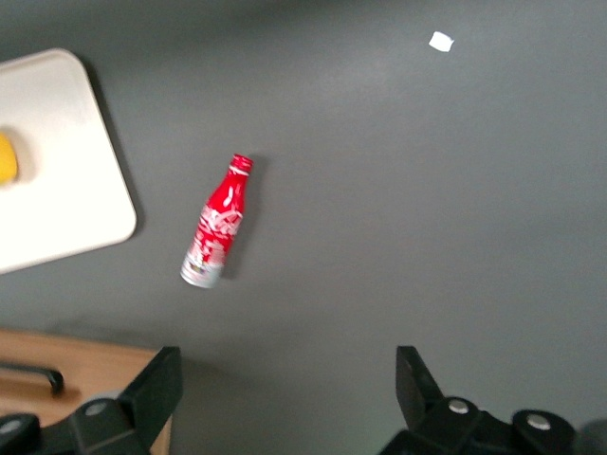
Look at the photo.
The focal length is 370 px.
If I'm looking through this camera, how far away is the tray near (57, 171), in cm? 51.6
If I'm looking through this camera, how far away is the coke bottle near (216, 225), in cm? 47.8
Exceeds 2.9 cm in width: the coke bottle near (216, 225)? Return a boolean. True
